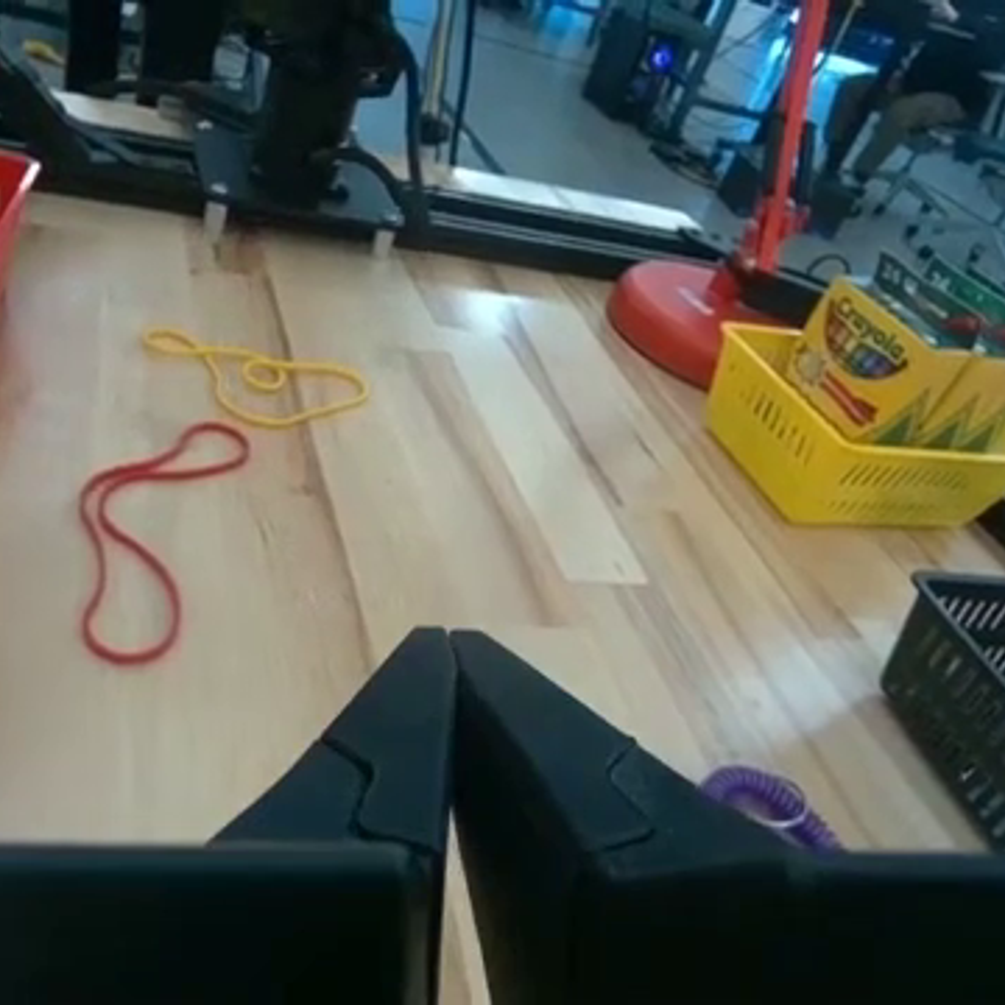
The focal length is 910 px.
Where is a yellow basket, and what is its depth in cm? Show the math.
Position in the image: (833, 478)
Edges: (714, 391), (986, 507)
Size in the image = √((986 - 714)² + (507 - 391)²) = 296 px
Physical size ≈ 15.2 cm
Distance from the camera = focal length · physical size / size in the image = 910 · 15.2 / 296 = 46.7 cm
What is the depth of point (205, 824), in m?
0.249
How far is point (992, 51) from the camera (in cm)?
348.6
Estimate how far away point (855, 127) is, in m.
3.526
